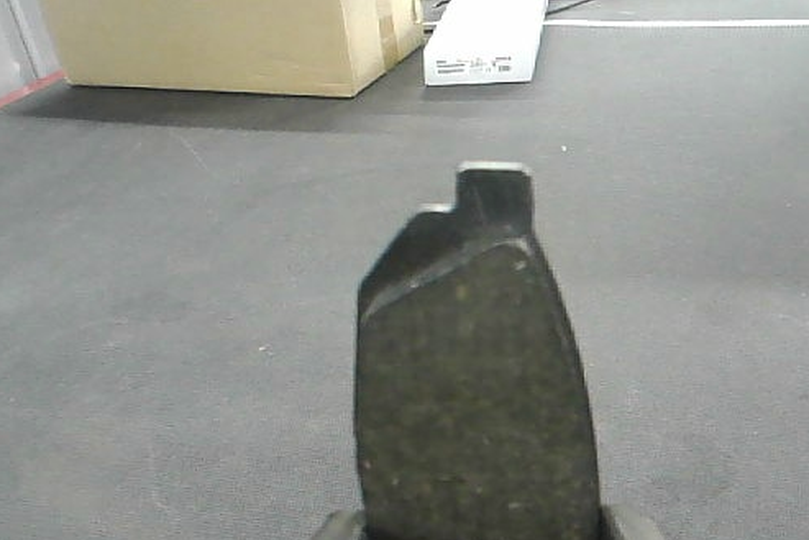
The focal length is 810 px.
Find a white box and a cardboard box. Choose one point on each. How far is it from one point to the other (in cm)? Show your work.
White box: at (484, 38), depth ≈ 106.4 cm
Cardboard box: at (269, 46), depth ≈ 104.3 cm
Gap in the image plane ≈ 27.6 cm
Depth gap = 106.4 - 104.3 = 2.1 cm
Straight-line distance = √(gap in the image plane² + depth gap²) = √(27.6² + 2.1²) = 27.7 cm
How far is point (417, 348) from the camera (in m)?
0.113
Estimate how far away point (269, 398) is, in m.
0.551
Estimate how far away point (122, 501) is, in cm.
48.1
